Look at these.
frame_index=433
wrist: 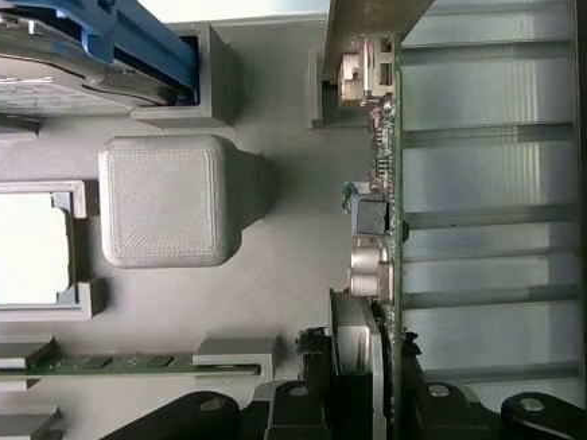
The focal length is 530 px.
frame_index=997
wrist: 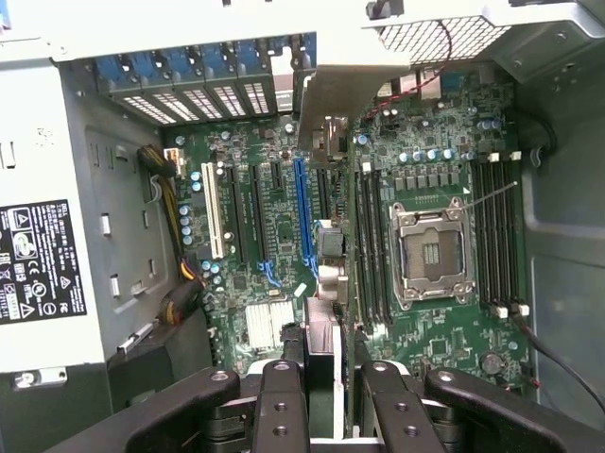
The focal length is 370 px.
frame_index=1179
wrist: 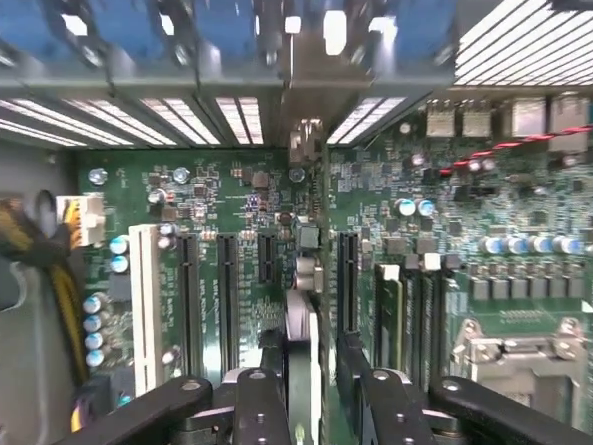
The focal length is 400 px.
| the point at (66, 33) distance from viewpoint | 8.5 centimetres |
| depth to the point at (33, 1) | 7.6 centimetres |
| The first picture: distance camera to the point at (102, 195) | 11.8 centimetres |
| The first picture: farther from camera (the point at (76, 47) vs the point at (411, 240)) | The point at (411, 240) |
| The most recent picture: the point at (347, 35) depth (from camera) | 9.3 centimetres |
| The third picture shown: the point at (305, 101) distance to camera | 11.2 centimetres |
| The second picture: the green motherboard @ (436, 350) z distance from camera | 35.9 centimetres |
